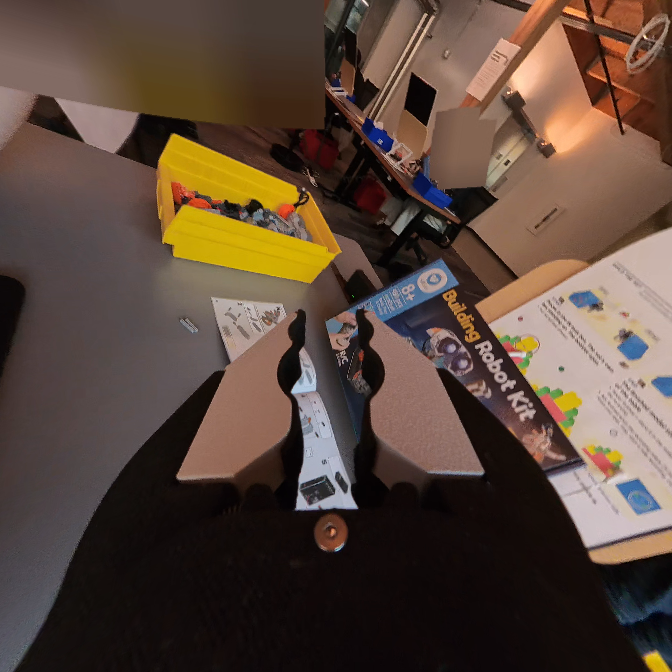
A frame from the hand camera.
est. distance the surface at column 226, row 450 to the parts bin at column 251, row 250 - 46.5 centimeters.
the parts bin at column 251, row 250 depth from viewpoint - 48.3 centimeters.
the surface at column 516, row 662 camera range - 3.7 centimeters.
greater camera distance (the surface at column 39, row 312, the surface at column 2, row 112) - The surface at column 39, row 312.
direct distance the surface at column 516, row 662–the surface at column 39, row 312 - 43.6 centimeters.
